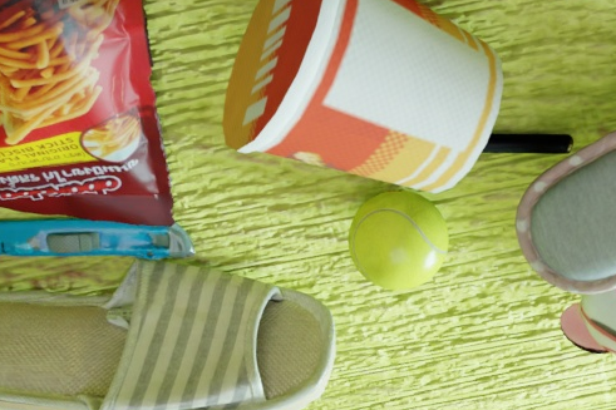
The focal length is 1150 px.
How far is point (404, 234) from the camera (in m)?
0.72
